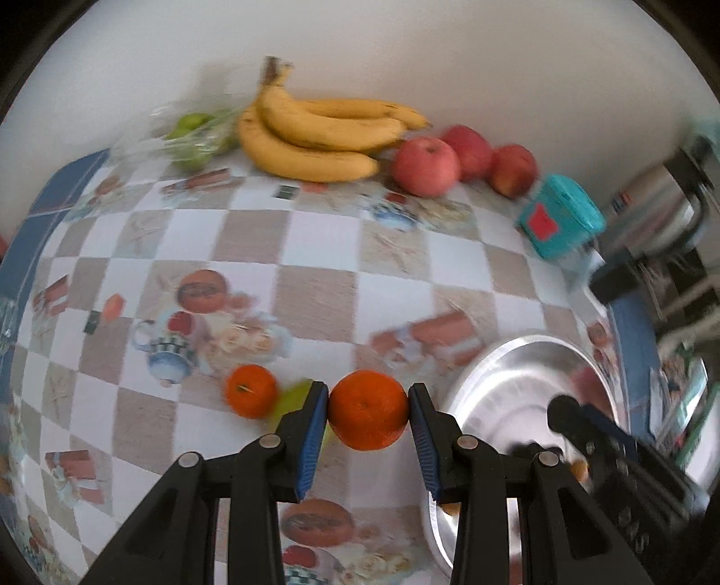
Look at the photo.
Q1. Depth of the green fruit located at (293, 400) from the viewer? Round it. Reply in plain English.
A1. The distance between the lens and the green fruit located at (293, 400) is 0.16m.

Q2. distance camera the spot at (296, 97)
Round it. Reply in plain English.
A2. The range from the camera to the spot at (296, 97) is 0.28m.

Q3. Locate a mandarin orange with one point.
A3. (368, 408)

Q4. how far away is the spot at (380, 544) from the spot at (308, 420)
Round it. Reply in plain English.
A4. The estimated distance from the spot at (380, 544) to the spot at (308, 420) is 0.15m.

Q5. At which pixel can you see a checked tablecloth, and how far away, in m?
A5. (324, 252), 0.23m

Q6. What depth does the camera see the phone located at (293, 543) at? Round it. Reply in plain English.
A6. I don't see any phone in this image.

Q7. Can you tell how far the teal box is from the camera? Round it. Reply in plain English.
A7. As far as I can tell, the teal box is 0.24m from the camera.

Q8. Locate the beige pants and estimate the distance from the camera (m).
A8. This photo doesn't show any beige pants.

